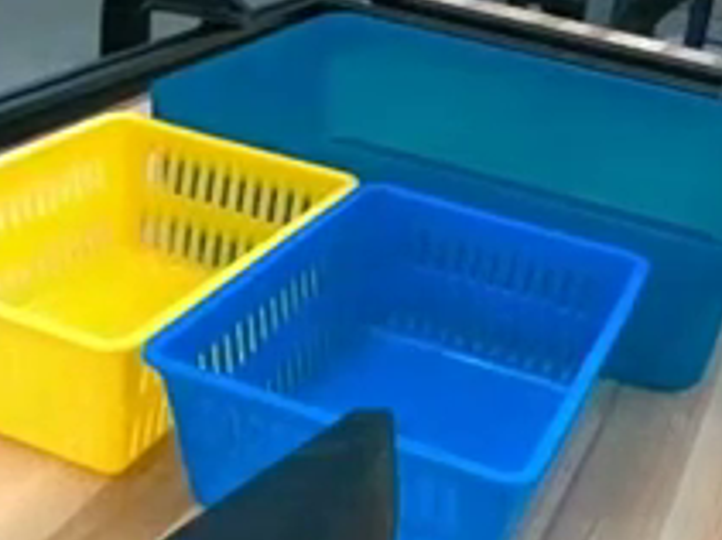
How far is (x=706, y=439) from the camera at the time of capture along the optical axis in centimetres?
39.1

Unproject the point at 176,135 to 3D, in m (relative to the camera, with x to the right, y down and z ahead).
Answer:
(-0.069, -0.051, 0.434)

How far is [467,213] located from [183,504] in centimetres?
14.6

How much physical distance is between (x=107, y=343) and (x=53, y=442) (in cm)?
5.4

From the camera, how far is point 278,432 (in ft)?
0.955

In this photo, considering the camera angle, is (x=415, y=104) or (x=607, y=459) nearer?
(x=607, y=459)

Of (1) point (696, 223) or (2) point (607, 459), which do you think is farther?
(1) point (696, 223)

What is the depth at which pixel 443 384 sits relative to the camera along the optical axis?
0.405 m

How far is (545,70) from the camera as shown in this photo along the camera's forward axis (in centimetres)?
56.7

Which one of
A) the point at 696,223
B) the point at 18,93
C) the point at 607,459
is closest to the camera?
the point at 607,459

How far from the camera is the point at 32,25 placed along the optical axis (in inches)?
134.14

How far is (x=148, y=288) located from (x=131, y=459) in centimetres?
11.2

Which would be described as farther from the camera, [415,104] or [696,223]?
[415,104]

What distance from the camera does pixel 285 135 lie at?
0.578 m

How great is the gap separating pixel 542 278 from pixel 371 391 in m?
0.074

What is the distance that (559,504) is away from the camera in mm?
352

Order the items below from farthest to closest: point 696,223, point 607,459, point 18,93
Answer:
1. point 18,93
2. point 696,223
3. point 607,459

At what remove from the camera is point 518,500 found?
0.271 metres

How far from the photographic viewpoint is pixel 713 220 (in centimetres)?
55.3

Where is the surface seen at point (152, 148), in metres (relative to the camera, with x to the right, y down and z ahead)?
(-0.079, -0.047, 0.442)

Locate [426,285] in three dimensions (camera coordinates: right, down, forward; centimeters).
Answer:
(2.6, 0.6, 42.3)

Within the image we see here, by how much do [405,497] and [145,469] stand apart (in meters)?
0.101

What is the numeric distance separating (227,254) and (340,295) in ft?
0.181
